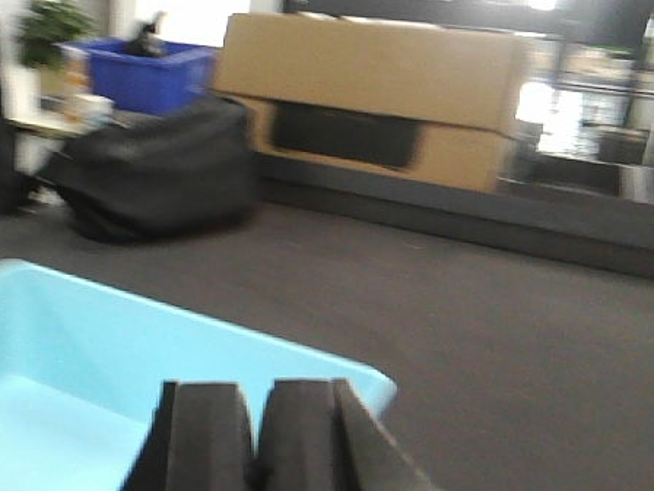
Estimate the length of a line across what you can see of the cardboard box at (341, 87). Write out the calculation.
True span ≈ 55.8 cm
Opposite edges: (216, 67), (513, 115)
Span in the image = √((513 - 216)² + (115 - 67)²) = 301 px
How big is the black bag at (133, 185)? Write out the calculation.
True span ≈ 24.6 cm
Opposite edges: (69, 205), (249, 150)
Span in the image = √((249 - 69)² + (205 - 150)²) = 188 px
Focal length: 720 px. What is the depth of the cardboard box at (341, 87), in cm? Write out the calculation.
Distance from the camera = focal length · true span / span in the image = 720 · 55.8 / 301 = 133.5 cm
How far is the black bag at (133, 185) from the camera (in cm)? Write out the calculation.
Distance from the camera = focal length · true span / span in the image = 720 · 24.6 / 188 = 94.2 cm
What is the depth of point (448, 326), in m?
0.758
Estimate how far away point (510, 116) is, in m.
1.183
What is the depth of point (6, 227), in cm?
93.8
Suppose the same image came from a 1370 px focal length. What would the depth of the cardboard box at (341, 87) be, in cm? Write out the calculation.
Distance from the camera = focal length · true span / span in the image = 1370 · 55.8 / 301 = 254.0 cm
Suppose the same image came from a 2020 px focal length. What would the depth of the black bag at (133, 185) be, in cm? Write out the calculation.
Distance from the camera = focal length · true span / span in the image = 2020 · 24.6 / 188 = 264.3 cm
